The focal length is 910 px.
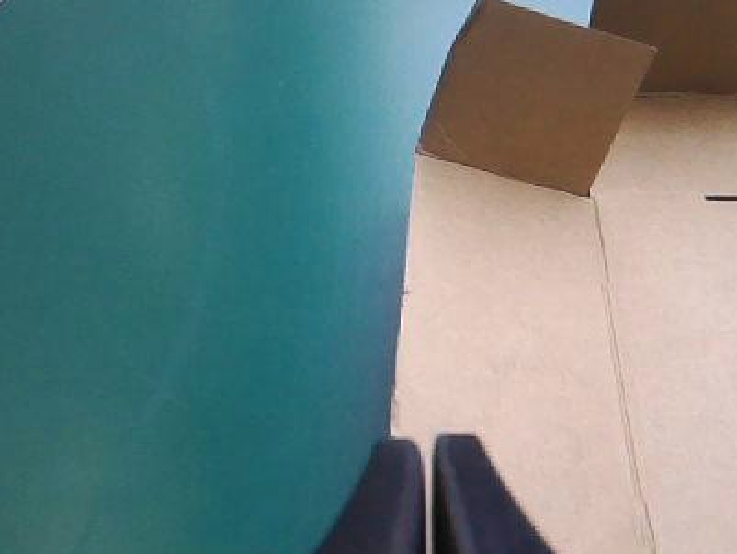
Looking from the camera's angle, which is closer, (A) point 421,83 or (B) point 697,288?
(B) point 697,288

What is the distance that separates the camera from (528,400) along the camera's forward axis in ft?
1.242

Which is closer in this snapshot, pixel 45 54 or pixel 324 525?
pixel 324 525

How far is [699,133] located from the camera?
51.2 centimetres

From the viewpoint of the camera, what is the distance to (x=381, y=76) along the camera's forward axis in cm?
58.2

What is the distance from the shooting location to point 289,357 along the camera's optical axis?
40.9 centimetres

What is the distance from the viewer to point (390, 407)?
381mm

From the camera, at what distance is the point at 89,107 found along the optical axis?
1.882 ft

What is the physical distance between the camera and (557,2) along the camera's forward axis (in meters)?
0.643

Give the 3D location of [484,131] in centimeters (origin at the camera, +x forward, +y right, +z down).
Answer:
(45.3, 5.8, -7.3)

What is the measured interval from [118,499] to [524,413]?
0.164m

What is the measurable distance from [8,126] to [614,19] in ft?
1.185

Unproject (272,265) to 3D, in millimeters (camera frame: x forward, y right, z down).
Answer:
(455, -47, -6)

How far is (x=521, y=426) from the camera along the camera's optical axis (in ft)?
1.210

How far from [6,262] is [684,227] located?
342 millimetres

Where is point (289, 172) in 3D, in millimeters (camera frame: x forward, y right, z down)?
(511, -44, -59)

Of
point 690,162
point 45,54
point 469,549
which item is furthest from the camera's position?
point 45,54

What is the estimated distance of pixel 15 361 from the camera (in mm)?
418

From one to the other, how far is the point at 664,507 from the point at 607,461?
0.091ft

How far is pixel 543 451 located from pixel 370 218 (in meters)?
0.169

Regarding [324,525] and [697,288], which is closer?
[324,525]

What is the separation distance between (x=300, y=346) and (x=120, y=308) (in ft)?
0.301

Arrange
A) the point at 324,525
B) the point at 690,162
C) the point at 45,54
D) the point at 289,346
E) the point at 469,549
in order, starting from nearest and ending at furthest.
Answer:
the point at 469,549
the point at 324,525
the point at 289,346
the point at 690,162
the point at 45,54
